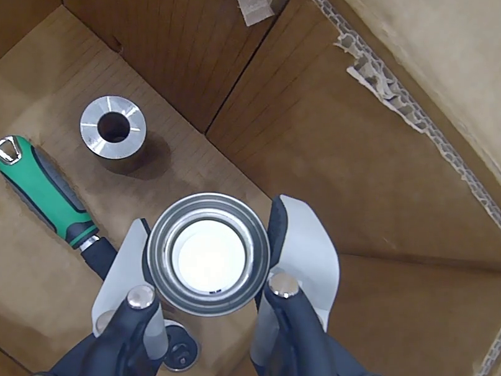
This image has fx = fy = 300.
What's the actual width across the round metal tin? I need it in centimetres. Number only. 3.8
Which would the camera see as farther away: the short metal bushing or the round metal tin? short metal bushing
